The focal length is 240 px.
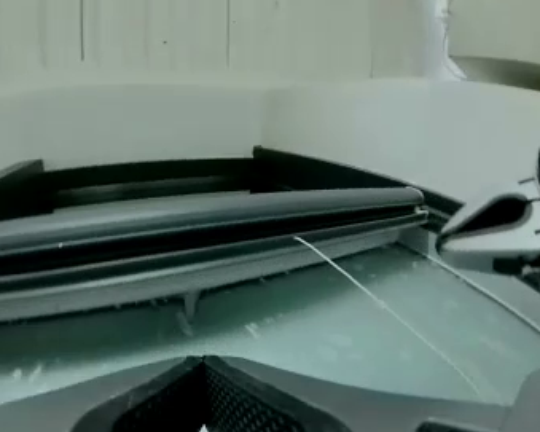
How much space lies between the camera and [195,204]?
0.241m

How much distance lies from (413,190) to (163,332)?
0.533 meters

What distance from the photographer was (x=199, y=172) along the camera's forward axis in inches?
37.47

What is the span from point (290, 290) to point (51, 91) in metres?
0.955

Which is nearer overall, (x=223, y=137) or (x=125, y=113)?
(x=125, y=113)

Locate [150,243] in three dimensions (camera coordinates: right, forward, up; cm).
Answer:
(-10.9, 20.1, -2.4)

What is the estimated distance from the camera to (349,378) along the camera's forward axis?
19.9cm

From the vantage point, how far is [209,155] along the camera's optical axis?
3.275 feet

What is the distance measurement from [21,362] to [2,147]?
88.7 cm

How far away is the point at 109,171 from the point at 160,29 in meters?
0.800

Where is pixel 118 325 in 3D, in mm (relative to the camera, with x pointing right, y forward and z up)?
(-151, 196, -113)

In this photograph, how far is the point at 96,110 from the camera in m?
0.681

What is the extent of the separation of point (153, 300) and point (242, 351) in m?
0.122

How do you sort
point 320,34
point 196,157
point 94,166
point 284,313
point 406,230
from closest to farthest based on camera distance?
point 284,313
point 406,230
point 94,166
point 196,157
point 320,34

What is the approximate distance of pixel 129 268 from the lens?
17.6 cm

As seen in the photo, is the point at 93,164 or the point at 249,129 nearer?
the point at 93,164

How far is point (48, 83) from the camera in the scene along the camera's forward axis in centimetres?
70.6

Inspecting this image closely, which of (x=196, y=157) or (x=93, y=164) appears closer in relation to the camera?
(x=93, y=164)

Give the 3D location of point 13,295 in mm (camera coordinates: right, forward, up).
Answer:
(-207, 118, -62)

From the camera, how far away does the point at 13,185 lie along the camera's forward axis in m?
0.376

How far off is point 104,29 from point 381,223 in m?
1.327

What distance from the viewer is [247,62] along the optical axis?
129.1 cm

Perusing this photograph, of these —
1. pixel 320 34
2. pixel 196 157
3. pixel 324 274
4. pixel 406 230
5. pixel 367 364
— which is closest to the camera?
pixel 367 364
